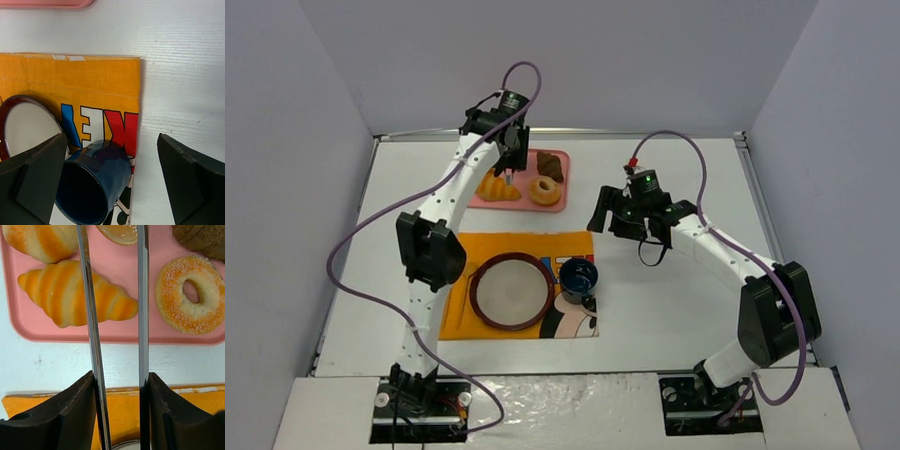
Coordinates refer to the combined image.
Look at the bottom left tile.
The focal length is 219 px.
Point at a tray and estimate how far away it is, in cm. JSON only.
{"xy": [122, 327], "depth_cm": 30.0}
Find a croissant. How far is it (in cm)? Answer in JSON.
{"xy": [75, 297], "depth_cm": 24.6}
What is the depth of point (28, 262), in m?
0.28
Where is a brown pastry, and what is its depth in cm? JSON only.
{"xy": [206, 235], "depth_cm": 22.8}
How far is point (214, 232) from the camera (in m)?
0.23
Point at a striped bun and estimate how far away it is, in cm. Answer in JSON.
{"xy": [39, 235], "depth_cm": 22.9}
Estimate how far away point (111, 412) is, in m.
0.33
